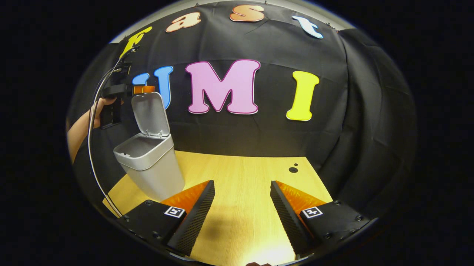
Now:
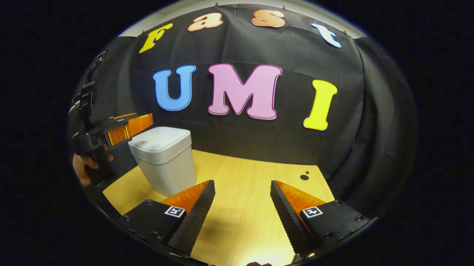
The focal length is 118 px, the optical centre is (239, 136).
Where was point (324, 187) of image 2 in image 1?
[316, 179]
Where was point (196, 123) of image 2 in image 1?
[178, 124]
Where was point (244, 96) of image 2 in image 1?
[224, 93]
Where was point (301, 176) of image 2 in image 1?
[290, 169]
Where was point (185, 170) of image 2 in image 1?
[172, 173]
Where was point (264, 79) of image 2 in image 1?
[242, 74]
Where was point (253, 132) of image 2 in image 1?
[236, 128]
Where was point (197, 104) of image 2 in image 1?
[177, 104]
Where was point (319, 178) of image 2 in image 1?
[309, 169]
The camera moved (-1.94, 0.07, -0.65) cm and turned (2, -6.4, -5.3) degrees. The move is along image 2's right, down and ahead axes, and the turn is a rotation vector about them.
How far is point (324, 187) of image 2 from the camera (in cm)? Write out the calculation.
Match in image 1: (316, 179)
Lens distortion: too large to triangulate
Depth by eye ≈ 46.8 cm
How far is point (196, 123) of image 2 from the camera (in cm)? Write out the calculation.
Match in image 1: (178, 124)
Lens distortion: too large to triangulate
Depth by eye ≈ 64.6 cm
